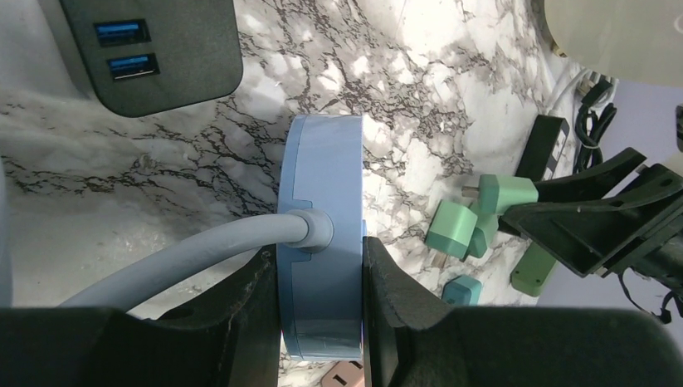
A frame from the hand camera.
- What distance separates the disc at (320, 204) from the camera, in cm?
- 11.6 cm
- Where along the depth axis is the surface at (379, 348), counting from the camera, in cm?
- 7.0 cm
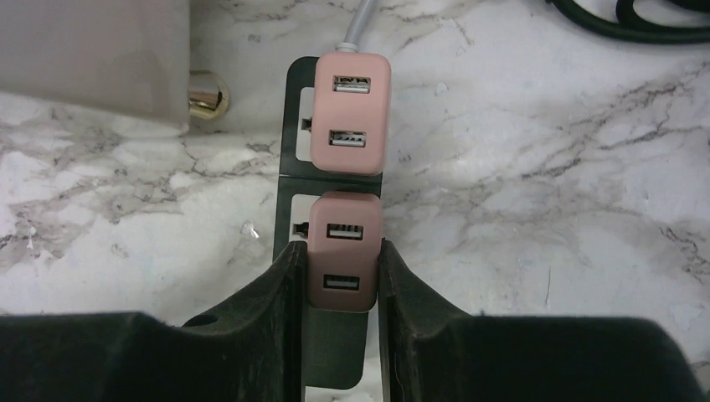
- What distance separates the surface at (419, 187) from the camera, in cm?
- 19.7 cm
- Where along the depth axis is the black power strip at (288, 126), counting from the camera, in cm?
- 16.8 cm
